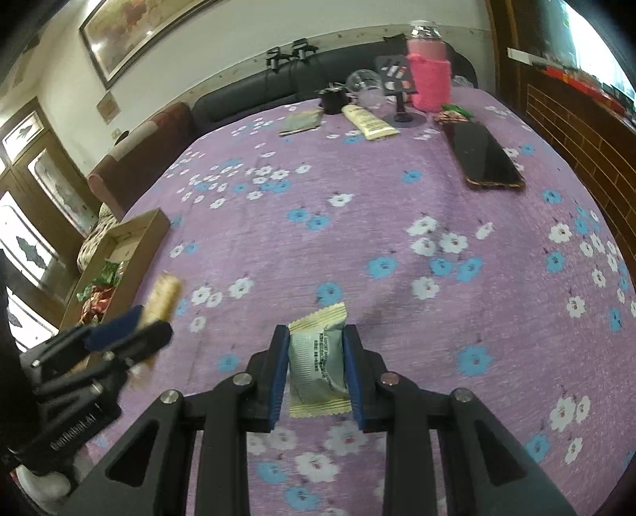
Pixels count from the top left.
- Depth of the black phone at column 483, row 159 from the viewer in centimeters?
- Around 21.9 cm.
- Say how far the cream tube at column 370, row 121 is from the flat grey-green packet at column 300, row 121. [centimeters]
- Around 17.7 cm.
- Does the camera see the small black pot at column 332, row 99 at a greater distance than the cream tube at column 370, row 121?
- Yes.
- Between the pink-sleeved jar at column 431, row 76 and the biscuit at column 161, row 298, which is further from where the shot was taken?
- The pink-sleeved jar.
